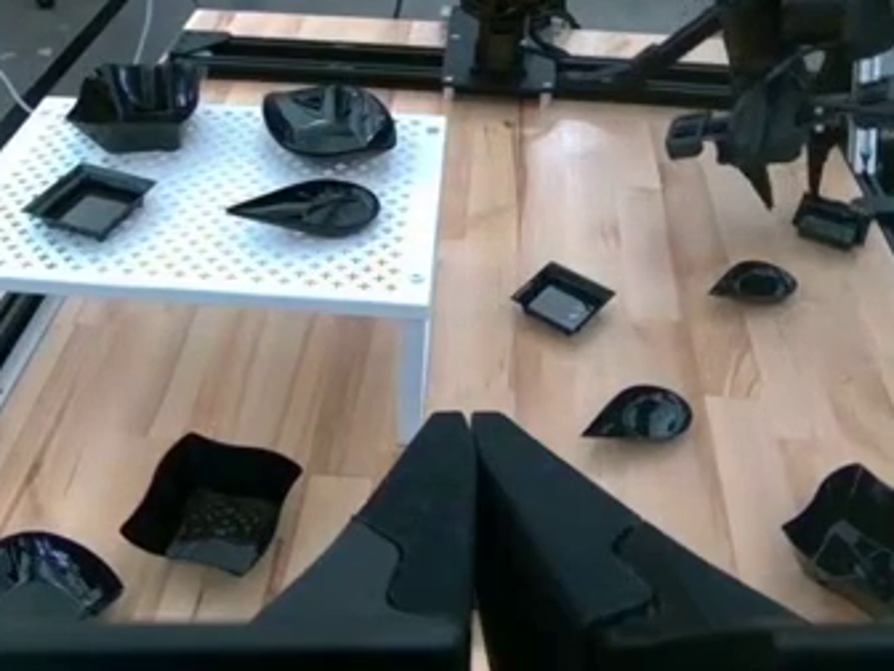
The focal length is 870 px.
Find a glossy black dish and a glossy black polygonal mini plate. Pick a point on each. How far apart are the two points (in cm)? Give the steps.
Glossy black dish: pixel (208, 512), depth ≈ 53.1 cm
Glossy black polygonal mini plate: pixel (882, 549), depth ≈ 50.6 cm
Offset across the image ≈ 40.4 cm
Depth offset = 53.1 − 50.6 = 2.5 cm
Distance = √(offset across the image² + depth offset²) = √(40.4² + 2.5²) = 40.5 cm
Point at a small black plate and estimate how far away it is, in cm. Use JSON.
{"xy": [83, 206], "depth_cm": 54.8}
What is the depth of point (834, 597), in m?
0.514
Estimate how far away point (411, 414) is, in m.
0.573
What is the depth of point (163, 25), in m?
2.928
